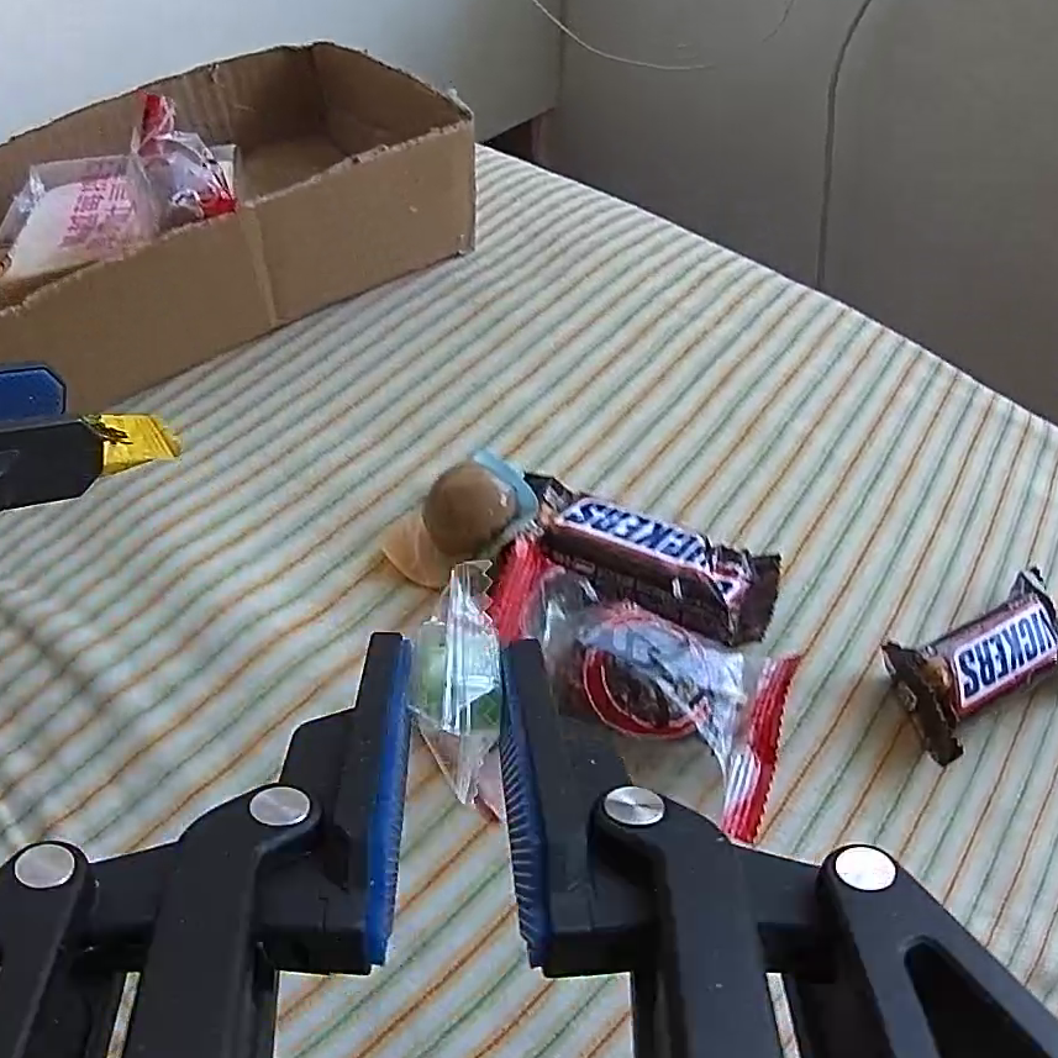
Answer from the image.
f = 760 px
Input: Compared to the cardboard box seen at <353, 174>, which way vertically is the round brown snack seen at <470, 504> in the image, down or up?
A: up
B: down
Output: B
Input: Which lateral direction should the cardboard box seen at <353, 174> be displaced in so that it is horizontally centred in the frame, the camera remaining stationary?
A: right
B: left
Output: A
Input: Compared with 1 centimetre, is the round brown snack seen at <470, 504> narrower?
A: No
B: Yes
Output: A
